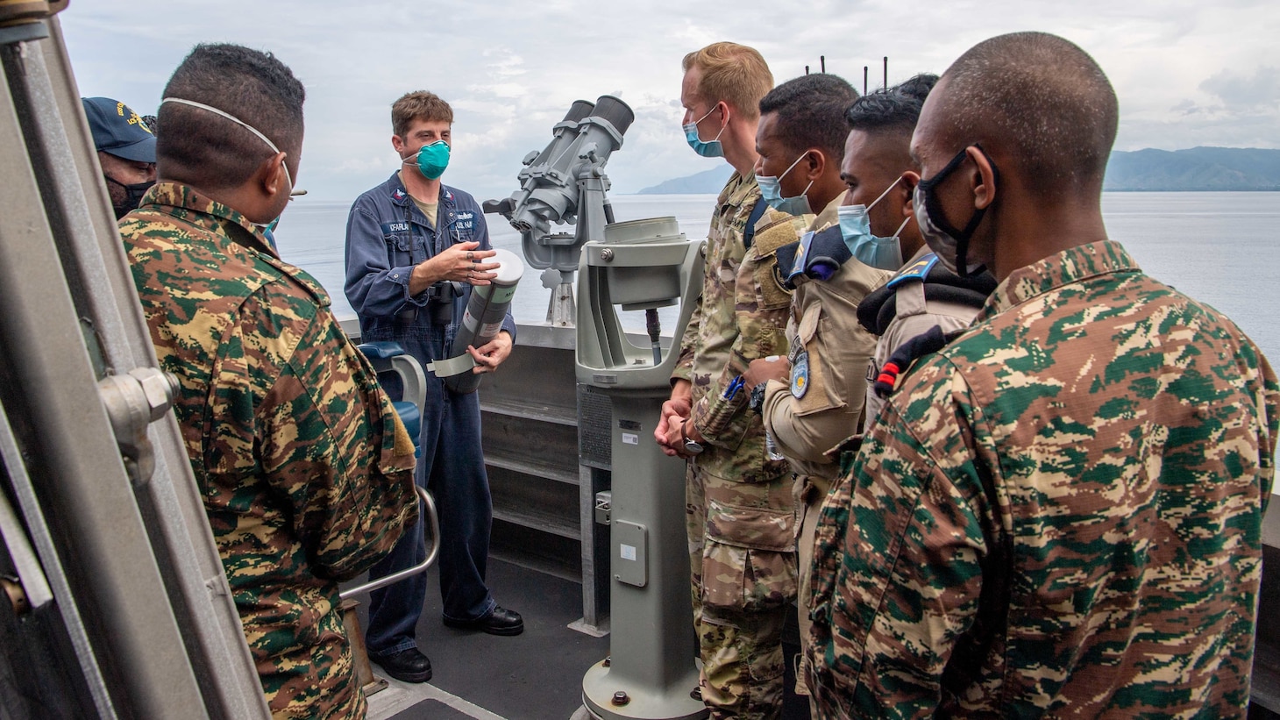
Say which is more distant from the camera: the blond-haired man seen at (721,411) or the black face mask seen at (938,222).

The blond-haired man.

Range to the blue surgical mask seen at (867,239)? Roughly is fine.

It's 1.6 m away.

